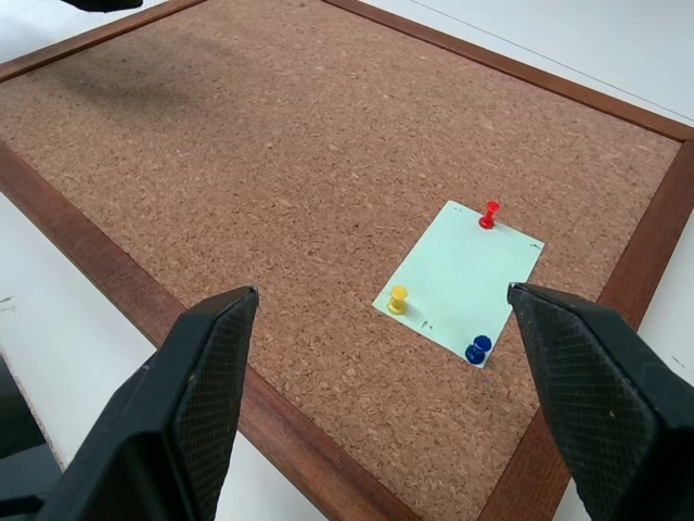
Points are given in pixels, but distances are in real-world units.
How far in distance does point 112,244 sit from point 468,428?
0.574ft

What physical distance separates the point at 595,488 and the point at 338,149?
0.672 ft

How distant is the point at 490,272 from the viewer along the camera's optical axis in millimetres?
192

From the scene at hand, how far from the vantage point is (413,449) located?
0.147 m

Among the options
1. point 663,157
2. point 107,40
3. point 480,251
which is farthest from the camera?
point 107,40

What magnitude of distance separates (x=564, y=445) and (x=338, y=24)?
0.341 meters

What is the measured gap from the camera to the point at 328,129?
25.2cm

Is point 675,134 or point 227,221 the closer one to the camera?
point 227,221

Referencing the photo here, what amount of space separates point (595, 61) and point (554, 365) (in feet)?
1.102

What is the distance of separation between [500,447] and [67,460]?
15.5 cm

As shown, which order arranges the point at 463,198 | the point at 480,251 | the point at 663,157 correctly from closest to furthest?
the point at 480,251
the point at 463,198
the point at 663,157

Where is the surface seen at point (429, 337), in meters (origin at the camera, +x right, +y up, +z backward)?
(0.037, -0.031, -0.173)

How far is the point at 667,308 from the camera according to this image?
0.193 meters

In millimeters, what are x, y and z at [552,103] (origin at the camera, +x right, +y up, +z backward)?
(140, 103, -276)

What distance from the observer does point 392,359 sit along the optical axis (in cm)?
16.6

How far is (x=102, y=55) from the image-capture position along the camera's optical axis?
0.990 feet

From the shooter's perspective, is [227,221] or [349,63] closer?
[227,221]

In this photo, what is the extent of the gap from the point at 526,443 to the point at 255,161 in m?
0.186

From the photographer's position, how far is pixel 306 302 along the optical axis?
182mm

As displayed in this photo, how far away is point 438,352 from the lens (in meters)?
0.169

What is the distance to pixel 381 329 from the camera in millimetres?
175

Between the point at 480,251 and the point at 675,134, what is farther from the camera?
the point at 675,134

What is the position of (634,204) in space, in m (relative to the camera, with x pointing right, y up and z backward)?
(0.156, 0.030, -0.221)
